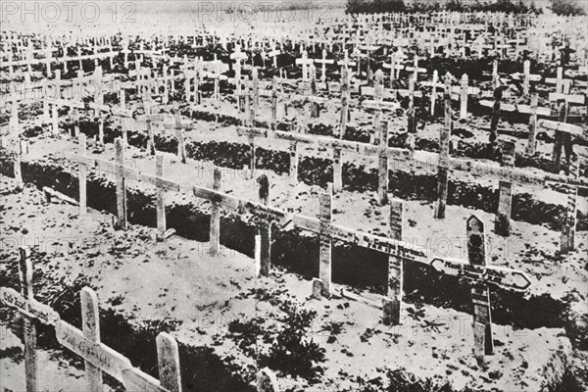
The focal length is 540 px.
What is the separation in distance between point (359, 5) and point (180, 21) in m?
9.31

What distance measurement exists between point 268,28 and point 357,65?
18.4 feet

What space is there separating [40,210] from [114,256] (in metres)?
2.54

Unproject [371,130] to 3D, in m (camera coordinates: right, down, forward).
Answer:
(1.97, -1.64, 13.64)

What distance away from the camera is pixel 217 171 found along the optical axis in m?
7.57

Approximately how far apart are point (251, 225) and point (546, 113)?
676cm

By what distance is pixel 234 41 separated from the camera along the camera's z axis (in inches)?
1022

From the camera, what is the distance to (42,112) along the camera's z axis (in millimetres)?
15773

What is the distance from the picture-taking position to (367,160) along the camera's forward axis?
1176 centimetres

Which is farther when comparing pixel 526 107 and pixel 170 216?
pixel 526 107

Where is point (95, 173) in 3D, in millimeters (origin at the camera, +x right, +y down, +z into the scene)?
(-4131, -459, 11258)

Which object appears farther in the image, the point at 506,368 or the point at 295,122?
the point at 295,122

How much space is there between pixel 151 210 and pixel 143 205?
29 centimetres

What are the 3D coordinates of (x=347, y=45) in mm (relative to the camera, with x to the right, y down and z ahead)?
(2679, -7545, 27125)

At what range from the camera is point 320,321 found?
20.1 ft

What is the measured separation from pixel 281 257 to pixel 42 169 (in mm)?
6561

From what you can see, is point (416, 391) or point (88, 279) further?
point (88, 279)

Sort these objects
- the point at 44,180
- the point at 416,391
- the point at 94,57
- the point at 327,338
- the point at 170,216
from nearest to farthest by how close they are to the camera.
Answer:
the point at 416,391, the point at 327,338, the point at 170,216, the point at 44,180, the point at 94,57

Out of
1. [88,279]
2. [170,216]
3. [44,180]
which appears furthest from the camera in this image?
[44,180]

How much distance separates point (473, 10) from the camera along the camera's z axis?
779 inches

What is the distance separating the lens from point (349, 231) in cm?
622

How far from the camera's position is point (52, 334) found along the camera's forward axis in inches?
246

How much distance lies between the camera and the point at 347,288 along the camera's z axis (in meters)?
7.10
